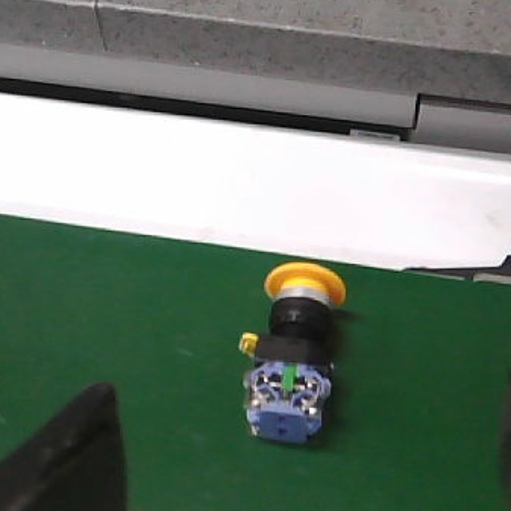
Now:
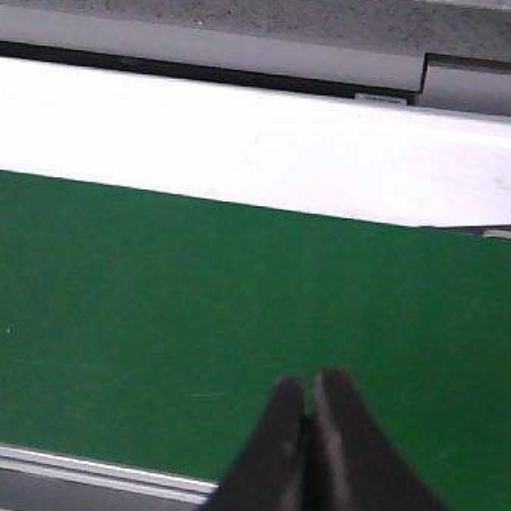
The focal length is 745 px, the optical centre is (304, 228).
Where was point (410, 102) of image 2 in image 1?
[403, 138]
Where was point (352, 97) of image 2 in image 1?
[347, 134]
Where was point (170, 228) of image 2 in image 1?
[165, 272]
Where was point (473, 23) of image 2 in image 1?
[464, 65]
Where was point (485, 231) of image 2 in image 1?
[475, 274]
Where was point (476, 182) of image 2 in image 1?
[468, 220]
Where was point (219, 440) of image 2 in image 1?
[212, 488]
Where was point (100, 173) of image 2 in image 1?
[98, 211]
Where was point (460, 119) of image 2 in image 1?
[452, 156]
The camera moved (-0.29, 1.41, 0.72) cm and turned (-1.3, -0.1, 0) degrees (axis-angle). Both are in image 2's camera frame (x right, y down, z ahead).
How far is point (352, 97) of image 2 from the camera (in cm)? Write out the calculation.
Same point in image 1: (347, 134)
Lens distortion: small
Corrected for the turn = (347, 134) rotated by (1.3, 0.1, 0) degrees = (348, 117)
Disparity in y = 117 - 97 = 20 px
Pixels from centre = 117 - 228 = -111 px
Depth = (focal length * move down - pixels from centre * move ahead) / disparity = (745 * 1.41 - (-111) * 0.72) / 20 = (1050.45 - (-79.92)) / 20 = 1130.37 / 20 = 56.5 cm
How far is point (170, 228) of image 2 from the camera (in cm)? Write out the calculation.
Same point in image 1: (165, 272)
Lens distortion: small
Corrected for the turn = (165, 272) rotated by (1.3, 0.1, 0) degrees = (166, 255)
Disparity in y = 255 - 228 = 27 px
Pixels from centre = 255 - 228 = 27 px
Depth = (focal length * move down - pixels from centre * move ahead) / disparity = (745 * 1.41 - 27 * 0.72) / 27 = (1050.45 - 19.44) / 27 = 1031.01 / 27 = 38.2 cm
